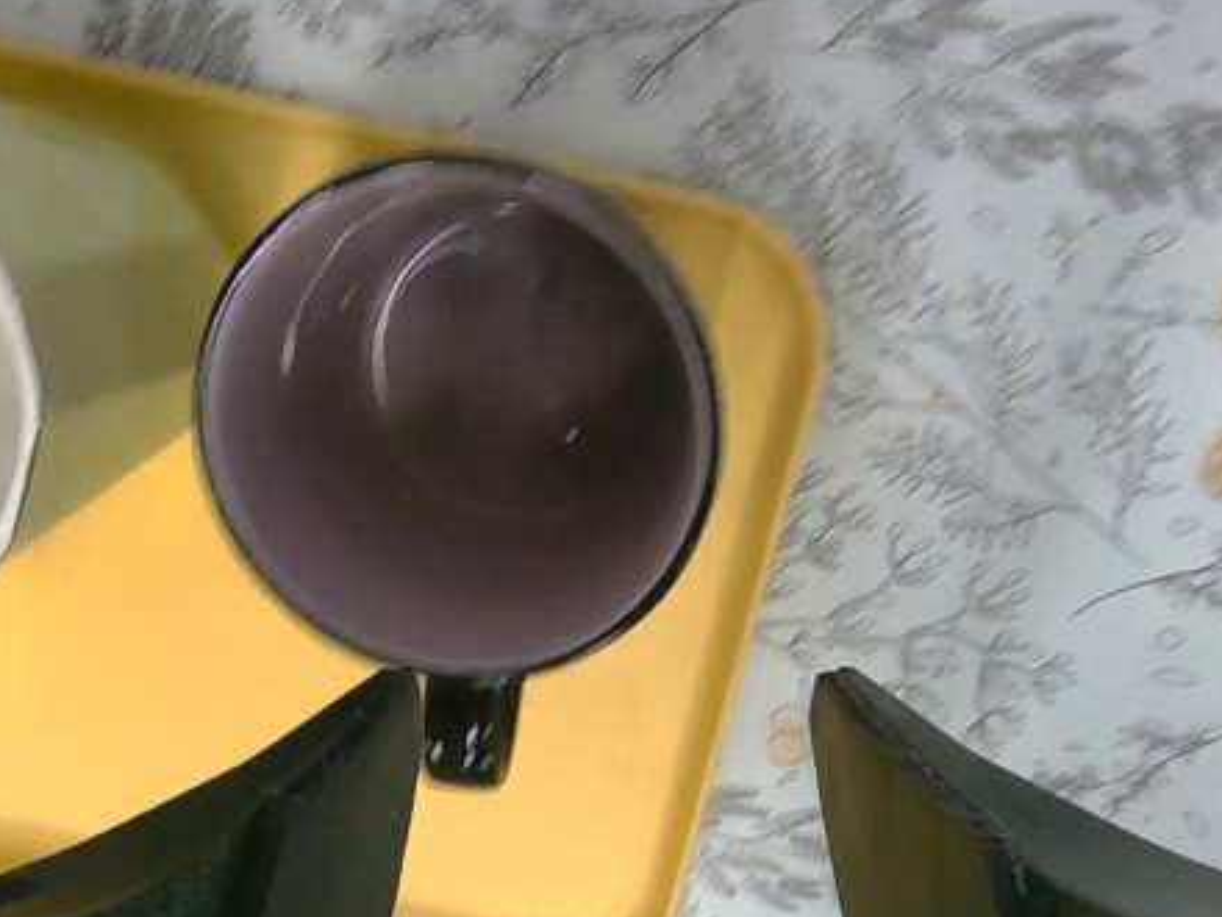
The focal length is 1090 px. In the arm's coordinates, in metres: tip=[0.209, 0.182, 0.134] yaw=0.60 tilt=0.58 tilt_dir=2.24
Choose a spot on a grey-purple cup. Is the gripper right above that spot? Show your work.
Grey-purple cup: at (459, 426)
Going straight down, the gripper lands at: (629, 591)
Gap right in the picture ≈ -0.044 m
Gap up in the picture ≈ 0.016 m
Picture right, in the arm's axes = (cos(yaw), sin(yaw)) = (cos(0.60), sin(0.60)) = (0.825, 0.565)
Picture up, in the arm's axes = (-sin(yaw), cos(yaw)) = (-0.565, 0.825)
Move = gap right * picture right + gap up * picture up = -0.044 * (0.825, 0.565) + 0.016 * (-0.565, 0.825) = (-0.045, -0.012) m
Goal = tip + move = (0.209, 0.182) + (-0.045, -0.012) = (0.164, 0.170) m
Distance to move = sqrt((-0.045)^2 + (-0.012)^2) = 0.047 m
Lined up (within 0.02 m)? 0.047 >= 0.02, so no
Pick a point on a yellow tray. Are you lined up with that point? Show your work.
Yellow tray: at (131, 668)
Going straight down, the gripper lands at: (629, 591)
Gap right in the picture ≈ -0.139 m
Gap up in the picture ≈ -0.053 m
Picture right, in the arm's axes = (cos(yaw), sin(yaw)) = (cos(0.60), sin(0.60)) = (0.825, 0.565)
Picture up, in the arm's axes = (-sin(yaw), cos(yaw)) = (-0.565, 0.825)
Move = gap right * picture right + gap up * picture up = -0.139 * (0.825, 0.565) + (-0.053) * (-0.565, 0.825) = (-0.085, -0.122) m
Goal = tip + move = (0.209, 0.182) + (-0.085, -0.122) = (0.124, 0.060) m
Distance to move = sqrt((-0.085)^2 + (-0.122)^2) = 0.149 m
Lined up (within 0.02 m)? 0.149 >= 0.02, so no
